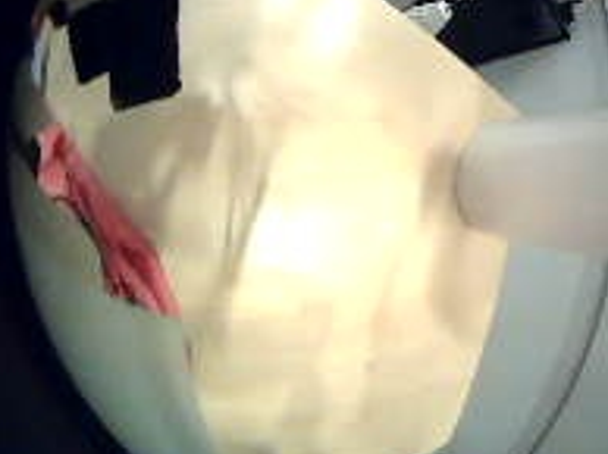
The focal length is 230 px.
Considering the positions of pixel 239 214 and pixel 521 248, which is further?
pixel 521 248

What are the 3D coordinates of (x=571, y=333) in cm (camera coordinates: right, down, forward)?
(72.4, 43.6, 41.1)

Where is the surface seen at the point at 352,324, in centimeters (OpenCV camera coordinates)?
(4.4, 10.5, 25.9)

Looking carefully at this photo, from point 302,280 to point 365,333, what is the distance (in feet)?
0.332

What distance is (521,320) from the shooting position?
23.00 inches

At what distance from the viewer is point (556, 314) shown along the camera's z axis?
465 millimetres

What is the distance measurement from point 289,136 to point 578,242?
285mm

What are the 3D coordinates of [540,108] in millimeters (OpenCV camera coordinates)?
(847, -414, 482)

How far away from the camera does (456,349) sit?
1.076ft

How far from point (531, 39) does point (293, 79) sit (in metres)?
1.080

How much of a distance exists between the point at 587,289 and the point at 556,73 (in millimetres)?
849

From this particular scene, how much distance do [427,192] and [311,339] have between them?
0.203 metres

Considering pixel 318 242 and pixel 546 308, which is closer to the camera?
pixel 318 242

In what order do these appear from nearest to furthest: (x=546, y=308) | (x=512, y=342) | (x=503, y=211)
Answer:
(x=503, y=211), (x=546, y=308), (x=512, y=342)

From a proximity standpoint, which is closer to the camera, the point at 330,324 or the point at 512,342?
the point at 330,324

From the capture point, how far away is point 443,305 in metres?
0.293

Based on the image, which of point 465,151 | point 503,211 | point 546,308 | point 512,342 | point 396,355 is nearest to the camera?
point 503,211

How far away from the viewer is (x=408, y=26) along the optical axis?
0.607 feet

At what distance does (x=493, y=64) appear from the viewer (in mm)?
661

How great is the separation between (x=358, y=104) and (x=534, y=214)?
21.0cm

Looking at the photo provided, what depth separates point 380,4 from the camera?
173 mm

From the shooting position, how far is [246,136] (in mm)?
192

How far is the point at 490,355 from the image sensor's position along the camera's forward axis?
0.702 m
